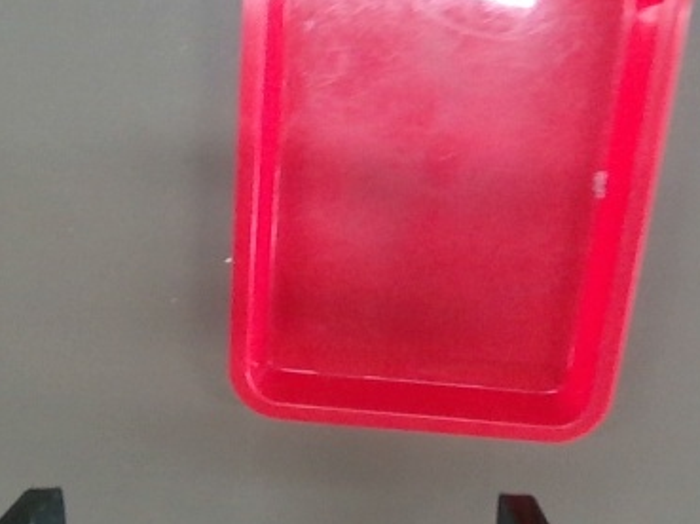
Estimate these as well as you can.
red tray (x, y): x=268, y=162
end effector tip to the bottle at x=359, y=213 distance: Not in this picture
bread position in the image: Bread not visible
